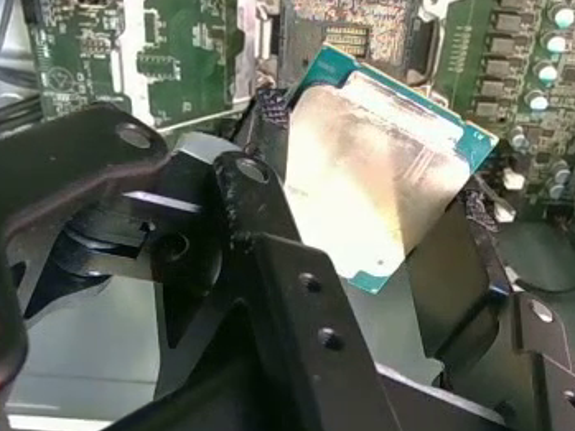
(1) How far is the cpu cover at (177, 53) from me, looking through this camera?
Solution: 11.8 in
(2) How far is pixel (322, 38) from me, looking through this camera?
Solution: 11.4 in
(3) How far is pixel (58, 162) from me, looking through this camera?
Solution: 3.6 in
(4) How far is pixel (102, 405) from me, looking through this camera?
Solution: 9.0 in
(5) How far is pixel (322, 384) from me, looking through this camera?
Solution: 2.8 in
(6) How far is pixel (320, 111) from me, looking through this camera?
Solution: 5.3 in
